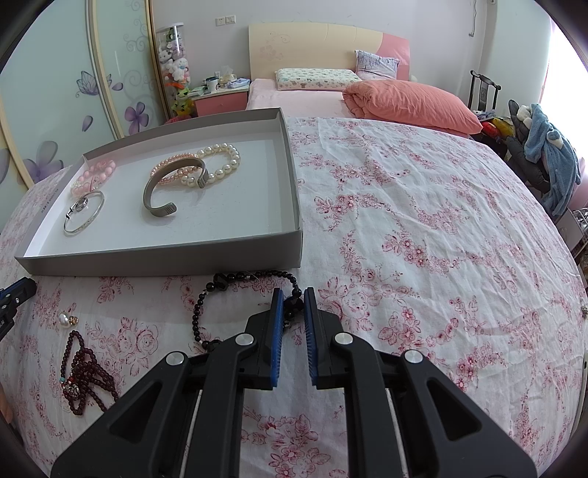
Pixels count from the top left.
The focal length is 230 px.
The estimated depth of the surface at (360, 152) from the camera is 235 millimetres.
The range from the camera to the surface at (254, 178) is 201 millimetres.
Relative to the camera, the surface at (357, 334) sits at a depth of 114 millimetres.
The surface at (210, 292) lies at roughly 131 millimetres from the camera.
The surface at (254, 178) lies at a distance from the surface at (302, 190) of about 47 millimetres.
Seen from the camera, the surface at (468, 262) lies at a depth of 143 millimetres.
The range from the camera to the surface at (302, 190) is 193 millimetres.
